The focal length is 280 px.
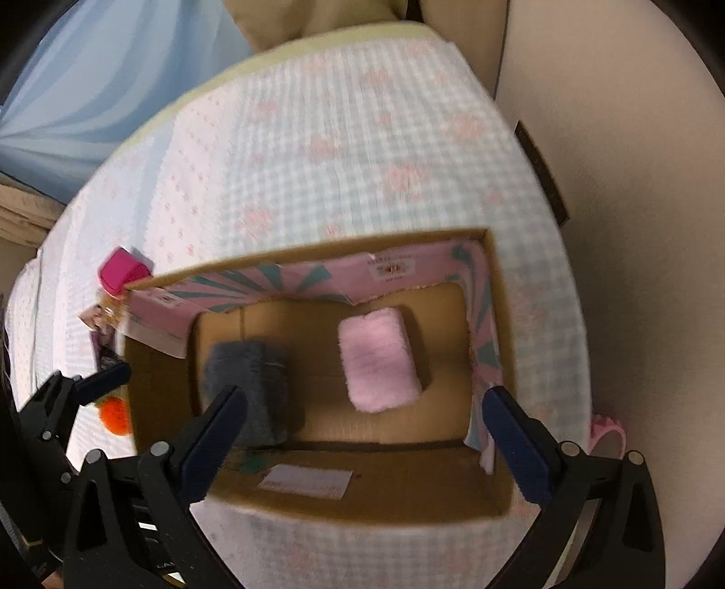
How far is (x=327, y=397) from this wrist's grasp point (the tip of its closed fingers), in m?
0.114

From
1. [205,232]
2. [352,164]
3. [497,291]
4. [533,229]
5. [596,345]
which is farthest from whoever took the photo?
[596,345]

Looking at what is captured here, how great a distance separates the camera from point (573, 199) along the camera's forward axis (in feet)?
1.118

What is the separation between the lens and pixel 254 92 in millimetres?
327

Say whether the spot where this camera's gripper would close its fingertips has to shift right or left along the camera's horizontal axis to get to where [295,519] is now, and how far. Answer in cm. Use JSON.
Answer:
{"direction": "left", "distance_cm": 4.2}

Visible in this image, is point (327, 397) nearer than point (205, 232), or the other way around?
point (327, 397)

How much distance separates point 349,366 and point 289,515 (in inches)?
4.56

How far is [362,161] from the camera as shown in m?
0.264

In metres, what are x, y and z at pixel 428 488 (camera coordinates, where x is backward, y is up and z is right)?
(-0.149, -0.118, 0.043)

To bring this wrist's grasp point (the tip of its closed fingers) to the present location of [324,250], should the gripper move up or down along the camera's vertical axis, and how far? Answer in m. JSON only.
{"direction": "up", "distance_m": 0.069}

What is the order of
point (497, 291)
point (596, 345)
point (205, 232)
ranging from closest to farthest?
1. point (497, 291)
2. point (205, 232)
3. point (596, 345)

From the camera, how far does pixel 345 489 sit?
157mm

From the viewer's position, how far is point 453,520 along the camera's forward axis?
112 mm

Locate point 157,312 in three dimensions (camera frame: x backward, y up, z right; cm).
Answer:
(-22.1, -0.5, -20.4)

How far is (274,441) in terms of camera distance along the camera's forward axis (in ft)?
0.676

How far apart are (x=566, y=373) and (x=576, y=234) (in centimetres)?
30.9

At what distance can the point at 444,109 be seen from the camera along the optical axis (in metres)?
0.256

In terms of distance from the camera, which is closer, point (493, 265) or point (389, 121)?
point (493, 265)

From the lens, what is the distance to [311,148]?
0.921ft

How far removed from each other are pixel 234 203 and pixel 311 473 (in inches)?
11.69

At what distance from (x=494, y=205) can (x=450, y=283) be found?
0.094m

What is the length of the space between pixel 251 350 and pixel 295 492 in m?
0.118

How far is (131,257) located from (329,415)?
357mm

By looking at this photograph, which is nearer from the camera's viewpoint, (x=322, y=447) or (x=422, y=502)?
(x=422, y=502)

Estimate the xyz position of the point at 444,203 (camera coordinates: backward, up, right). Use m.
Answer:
(-0.240, 0.097, 0.077)

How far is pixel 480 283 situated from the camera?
6.14 inches

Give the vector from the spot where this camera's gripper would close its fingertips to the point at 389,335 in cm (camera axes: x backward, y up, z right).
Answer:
(-6.8, 1.6, 1.8)
